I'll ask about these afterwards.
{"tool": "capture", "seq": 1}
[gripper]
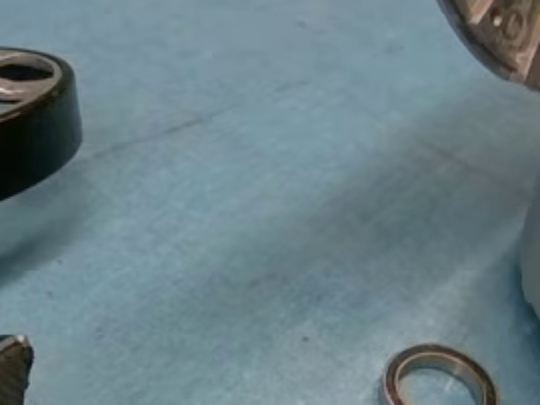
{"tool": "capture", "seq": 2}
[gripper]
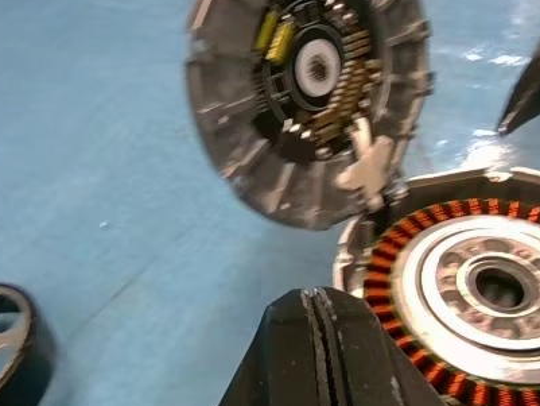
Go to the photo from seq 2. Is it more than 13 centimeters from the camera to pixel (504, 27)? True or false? true
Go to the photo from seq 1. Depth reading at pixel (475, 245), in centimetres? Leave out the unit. 17.6
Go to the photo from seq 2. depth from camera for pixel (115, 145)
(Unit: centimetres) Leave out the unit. 26.4
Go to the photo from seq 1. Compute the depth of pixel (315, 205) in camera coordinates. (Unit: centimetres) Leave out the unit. 18.3
